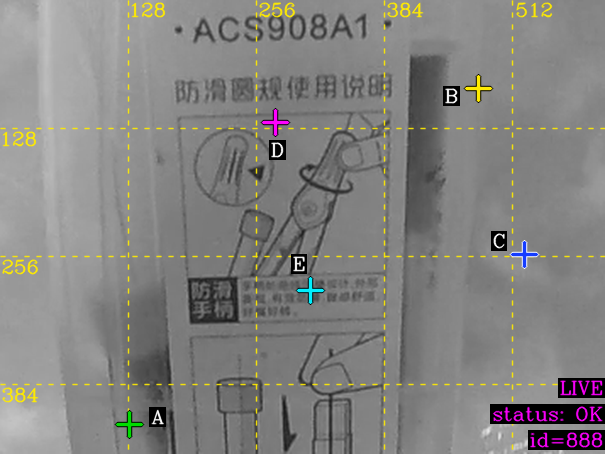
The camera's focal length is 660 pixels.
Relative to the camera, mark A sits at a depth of 7.3 cm.
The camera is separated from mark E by 6.9 cm.
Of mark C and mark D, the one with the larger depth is mark C.
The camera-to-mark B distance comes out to 14.5 cm.
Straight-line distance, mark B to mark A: 10.6 cm.
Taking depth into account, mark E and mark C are 9.0 cm apart.
